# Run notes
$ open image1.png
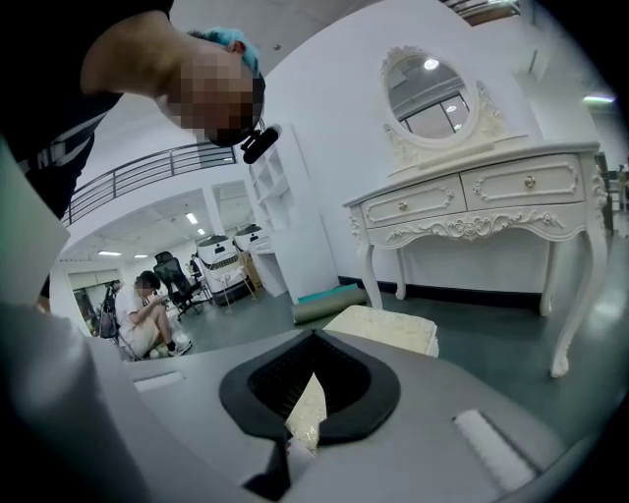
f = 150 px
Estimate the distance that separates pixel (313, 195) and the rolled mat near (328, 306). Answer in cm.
100.2 cm
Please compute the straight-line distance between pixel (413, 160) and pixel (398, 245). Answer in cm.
52.8 cm
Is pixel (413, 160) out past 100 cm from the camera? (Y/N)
N
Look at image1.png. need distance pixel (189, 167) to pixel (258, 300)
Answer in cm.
328.7 cm
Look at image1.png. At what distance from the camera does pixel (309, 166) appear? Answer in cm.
129.2 cm
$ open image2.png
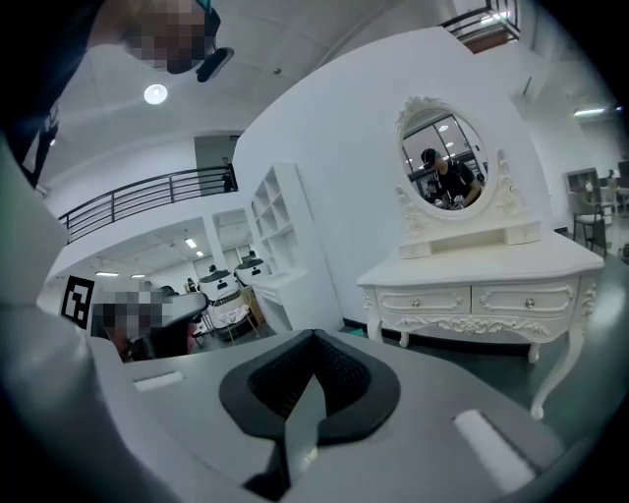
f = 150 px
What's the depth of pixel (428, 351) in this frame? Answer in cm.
80.3 cm
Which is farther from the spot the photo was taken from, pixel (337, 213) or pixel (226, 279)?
pixel (226, 279)
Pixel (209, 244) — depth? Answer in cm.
266.0 cm
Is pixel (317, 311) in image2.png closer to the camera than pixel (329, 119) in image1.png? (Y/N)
N
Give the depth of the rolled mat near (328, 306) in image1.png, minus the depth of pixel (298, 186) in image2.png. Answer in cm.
-31.9 cm
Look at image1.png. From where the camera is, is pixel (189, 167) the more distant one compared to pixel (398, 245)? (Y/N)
Y
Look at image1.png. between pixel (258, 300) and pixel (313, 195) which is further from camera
pixel (258, 300)
